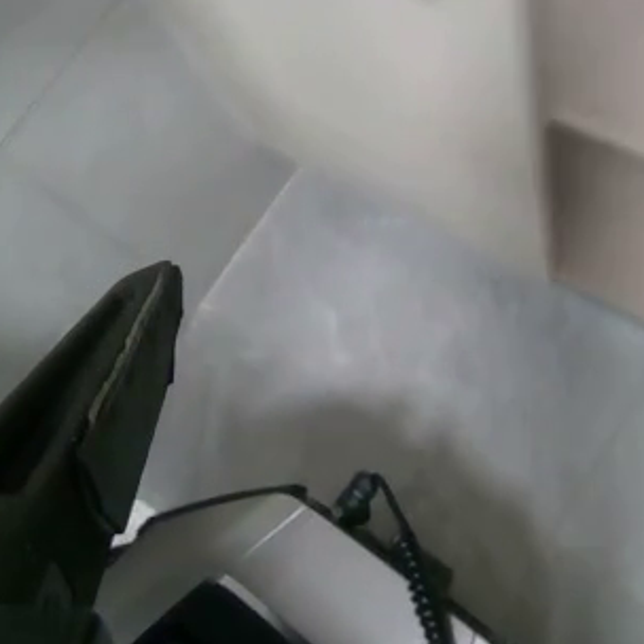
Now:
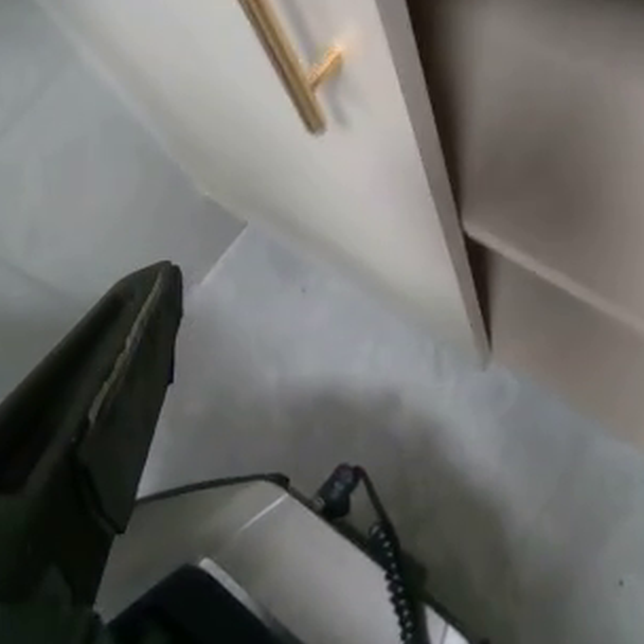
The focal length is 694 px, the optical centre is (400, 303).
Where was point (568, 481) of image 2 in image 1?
[636, 402]
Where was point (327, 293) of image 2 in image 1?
[377, 236]
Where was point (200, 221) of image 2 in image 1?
[247, 172]
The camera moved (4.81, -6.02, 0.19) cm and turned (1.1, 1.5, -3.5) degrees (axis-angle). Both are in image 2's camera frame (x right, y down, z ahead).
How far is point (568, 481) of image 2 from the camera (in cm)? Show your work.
Match in image 1: (636, 402)
Lens distortion: small
Corrected for the turn = (636, 402) rotated by (-1.1, -1.5, 3.5) degrees = (610, 428)
Parallax in y = 428 - 481 = -53 px
Pixels from centre = 428 - 303 = 125 px
Depth = (focal length · move down - pixels from centre · move ahead) / parallax = (694 · (-6.02) - 125 · 0.19) / (-53) = (-4177.88 - 23.75) / (-53) = -4201.63 / (-53) = 79.3 cm
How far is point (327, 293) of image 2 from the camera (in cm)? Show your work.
Match in image 1: (377, 236)
Lens distortion: small
Corrected for the turn = (377, 236) rotated by (-1.1, -1.5, 3.5) degrees = (363, 248)
Parallax in y = 248 - 293 = -45 px
Pixels from centre = 248 - 303 = -55 px
Depth = (focal length · move down - pixels from centre · move ahead) / parallax = (694 · (-6.02) - (-55) · 0.19) / (-45) = (-4177.88 - (-10.45)) / (-45) = -4167.43 / (-45) = 92.6 cm
